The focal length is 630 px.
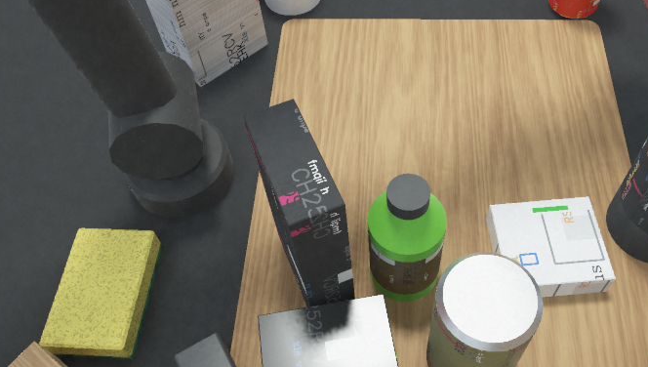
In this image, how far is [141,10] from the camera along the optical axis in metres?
0.74

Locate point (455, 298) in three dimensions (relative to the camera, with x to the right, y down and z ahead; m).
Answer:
(0.081, 0.071, 0.388)

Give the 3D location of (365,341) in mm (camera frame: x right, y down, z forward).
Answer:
(29, 110, 440)

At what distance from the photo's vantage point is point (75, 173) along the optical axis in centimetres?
62.0

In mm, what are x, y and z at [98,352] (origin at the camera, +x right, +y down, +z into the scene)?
(-176, 132, 503)

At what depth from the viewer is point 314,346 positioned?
44.1 centimetres

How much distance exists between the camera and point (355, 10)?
2.340 feet

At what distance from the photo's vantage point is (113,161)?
508 mm

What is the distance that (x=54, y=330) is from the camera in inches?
19.81

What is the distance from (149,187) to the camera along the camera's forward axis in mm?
560

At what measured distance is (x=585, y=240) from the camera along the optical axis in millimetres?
505

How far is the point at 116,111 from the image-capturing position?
19.13 inches
